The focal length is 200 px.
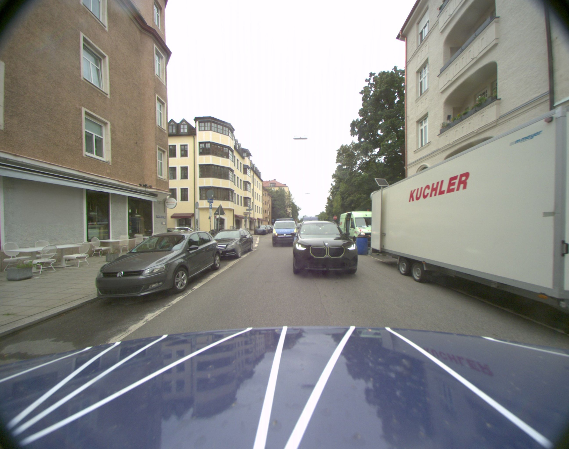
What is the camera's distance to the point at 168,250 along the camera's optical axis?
6456 mm

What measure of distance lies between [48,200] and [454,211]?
13022mm

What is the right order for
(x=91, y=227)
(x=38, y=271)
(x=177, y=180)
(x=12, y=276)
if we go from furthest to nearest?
(x=177, y=180)
(x=91, y=227)
(x=38, y=271)
(x=12, y=276)

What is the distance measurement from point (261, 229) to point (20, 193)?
86.5 feet

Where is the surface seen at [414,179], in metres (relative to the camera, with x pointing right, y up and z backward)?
(3.50, 1.28, -5.44)

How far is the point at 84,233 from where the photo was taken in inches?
353

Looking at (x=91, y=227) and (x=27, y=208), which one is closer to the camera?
(x=27, y=208)

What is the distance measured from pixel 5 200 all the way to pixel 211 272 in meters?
7.04

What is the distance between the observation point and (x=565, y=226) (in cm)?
231

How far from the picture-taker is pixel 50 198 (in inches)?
302

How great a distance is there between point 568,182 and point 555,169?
0.20 metres

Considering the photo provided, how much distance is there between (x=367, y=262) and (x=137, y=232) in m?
15.3

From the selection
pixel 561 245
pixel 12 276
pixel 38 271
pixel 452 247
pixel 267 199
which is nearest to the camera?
pixel 561 245

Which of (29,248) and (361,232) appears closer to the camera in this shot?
(29,248)

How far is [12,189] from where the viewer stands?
6689 millimetres

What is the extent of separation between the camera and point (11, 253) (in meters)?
6.63

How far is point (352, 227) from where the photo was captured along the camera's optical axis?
13722mm

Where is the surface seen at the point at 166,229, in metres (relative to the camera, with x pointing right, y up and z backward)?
(-8.81, -0.23, -14.78)

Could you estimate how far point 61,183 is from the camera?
784 centimetres

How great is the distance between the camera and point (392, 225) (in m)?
6.59

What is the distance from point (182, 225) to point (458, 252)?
31744 millimetres

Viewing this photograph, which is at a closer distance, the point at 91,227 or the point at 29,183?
the point at 29,183

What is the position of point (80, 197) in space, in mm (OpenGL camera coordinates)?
(-9048, 1280, -8815)
